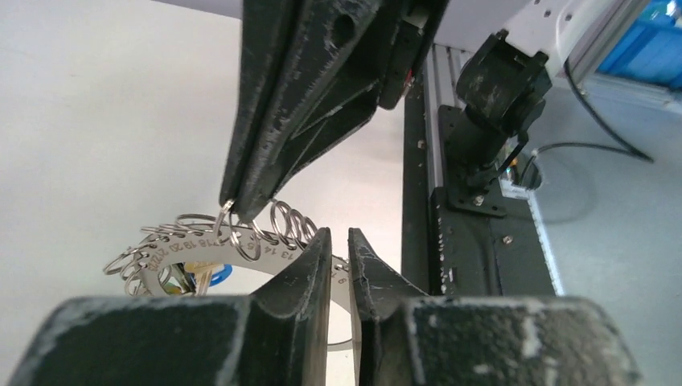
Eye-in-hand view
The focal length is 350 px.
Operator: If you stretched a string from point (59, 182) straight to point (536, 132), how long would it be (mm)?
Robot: 614 mm
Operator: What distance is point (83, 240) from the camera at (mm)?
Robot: 307 mm
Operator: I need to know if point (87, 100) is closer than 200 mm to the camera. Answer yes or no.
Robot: no
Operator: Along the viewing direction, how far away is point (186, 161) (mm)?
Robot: 385 mm
